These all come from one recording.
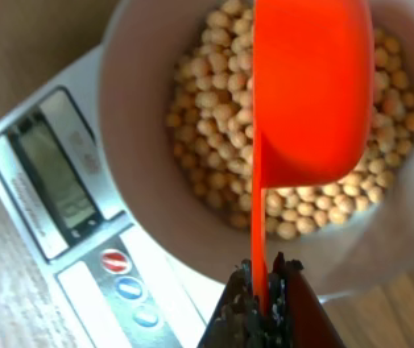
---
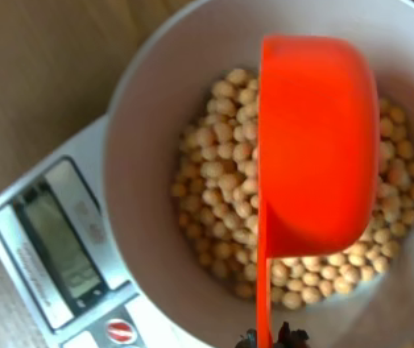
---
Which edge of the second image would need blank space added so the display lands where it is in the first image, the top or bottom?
Bottom.

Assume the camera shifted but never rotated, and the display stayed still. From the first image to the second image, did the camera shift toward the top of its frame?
Yes.

